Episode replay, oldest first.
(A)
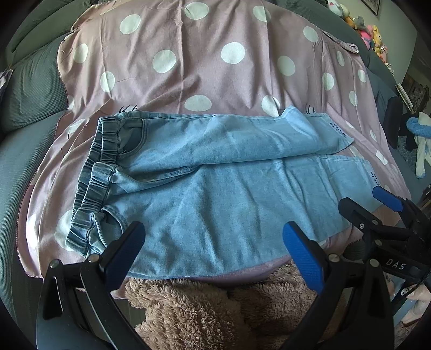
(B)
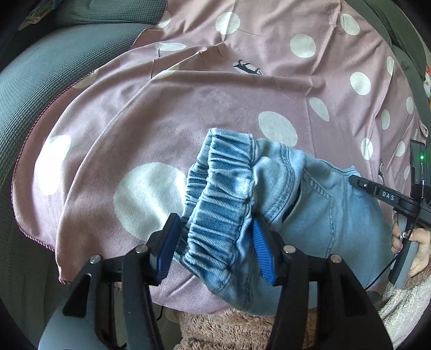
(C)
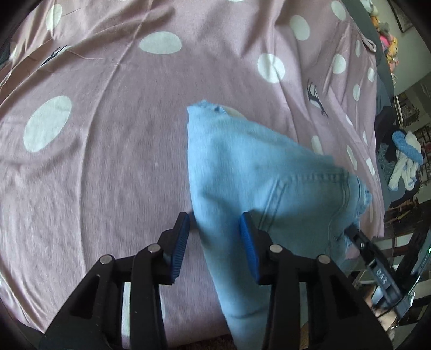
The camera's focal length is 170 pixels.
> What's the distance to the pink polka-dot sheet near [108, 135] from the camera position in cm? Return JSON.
{"answer_cm": 11.8}
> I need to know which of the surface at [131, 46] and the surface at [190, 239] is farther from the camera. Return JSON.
{"answer": "surface at [131, 46]"}
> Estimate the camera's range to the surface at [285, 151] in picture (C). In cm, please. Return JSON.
{"answer_cm": 11.7}
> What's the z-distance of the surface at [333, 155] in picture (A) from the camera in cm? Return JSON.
{"answer_cm": 33.5}
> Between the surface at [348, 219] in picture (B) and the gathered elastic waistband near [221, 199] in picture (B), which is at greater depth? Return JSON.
{"answer": "surface at [348, 219] in picture (B)"}
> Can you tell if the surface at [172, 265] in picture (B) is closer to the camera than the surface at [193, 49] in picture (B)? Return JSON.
{"answer": true}
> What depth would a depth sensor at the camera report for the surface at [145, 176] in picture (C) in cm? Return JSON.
{"answer_cm": 12.1}
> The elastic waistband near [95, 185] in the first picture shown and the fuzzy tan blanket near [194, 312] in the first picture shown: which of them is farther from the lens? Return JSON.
{"answer": "elastic waistband"}
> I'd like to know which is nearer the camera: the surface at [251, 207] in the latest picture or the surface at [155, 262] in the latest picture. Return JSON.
{"answer": "surface at [155, 262] in the latest picture"}
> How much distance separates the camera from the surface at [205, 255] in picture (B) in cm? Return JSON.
{"answer_cm": 9.0}
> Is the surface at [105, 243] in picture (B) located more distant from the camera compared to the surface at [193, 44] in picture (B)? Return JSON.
{"answer": false}
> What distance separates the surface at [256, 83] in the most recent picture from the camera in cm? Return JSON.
{"answer_cm": 23.0}
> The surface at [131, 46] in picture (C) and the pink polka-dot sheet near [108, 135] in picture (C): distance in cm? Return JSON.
{"answer_cm": 16.1}
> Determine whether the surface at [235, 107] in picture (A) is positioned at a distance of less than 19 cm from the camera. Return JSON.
{"answer": false}
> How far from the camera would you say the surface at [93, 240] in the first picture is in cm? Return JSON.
{"answer_cm": 14.3}
